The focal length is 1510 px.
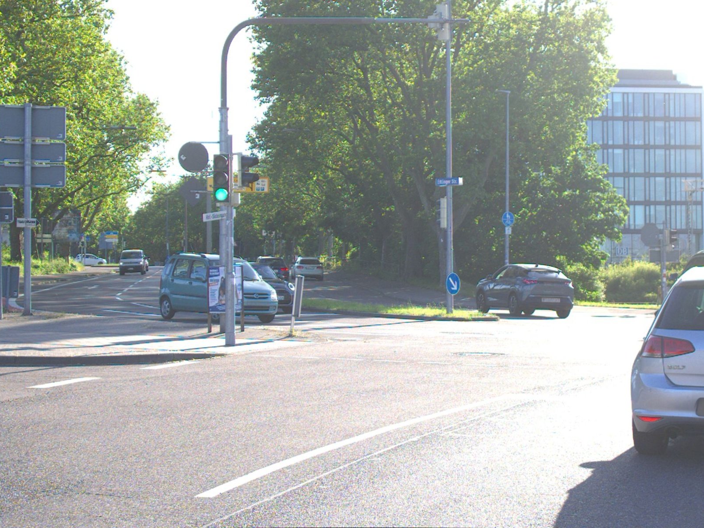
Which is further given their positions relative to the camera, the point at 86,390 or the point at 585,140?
the point at 585,140

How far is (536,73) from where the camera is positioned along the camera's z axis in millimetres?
64596

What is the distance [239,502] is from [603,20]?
190ft

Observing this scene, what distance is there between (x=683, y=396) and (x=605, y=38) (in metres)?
55.4

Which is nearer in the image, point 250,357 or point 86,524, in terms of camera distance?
point 86,524

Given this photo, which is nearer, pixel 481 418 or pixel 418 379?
pixel 481 418

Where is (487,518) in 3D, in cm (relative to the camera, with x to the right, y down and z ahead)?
(78, 145, 866)

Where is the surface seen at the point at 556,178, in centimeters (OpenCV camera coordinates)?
(962, -398, 7080)

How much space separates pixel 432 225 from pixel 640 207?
35.9ft

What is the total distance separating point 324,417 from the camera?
1368 cm

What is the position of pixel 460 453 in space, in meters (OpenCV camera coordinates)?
(0.81, 1.40, 11.21)

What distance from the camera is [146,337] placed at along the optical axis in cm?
2587

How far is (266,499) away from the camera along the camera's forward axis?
362 inches

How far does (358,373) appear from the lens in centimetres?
1880

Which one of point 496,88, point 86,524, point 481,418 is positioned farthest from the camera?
point 496,88

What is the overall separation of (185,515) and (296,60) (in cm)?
6525

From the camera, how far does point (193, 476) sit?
32.9 feet

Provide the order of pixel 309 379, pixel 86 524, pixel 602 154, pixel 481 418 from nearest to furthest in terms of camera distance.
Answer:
pixel 86 524, pixel 481 418, pixel 309 379, pixel 602 154

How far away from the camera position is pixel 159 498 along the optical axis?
9219mm

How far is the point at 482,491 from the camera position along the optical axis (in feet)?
31.1

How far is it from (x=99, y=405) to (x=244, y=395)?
1.71m

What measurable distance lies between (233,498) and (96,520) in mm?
995

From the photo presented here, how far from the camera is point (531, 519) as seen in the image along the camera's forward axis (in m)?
8.59
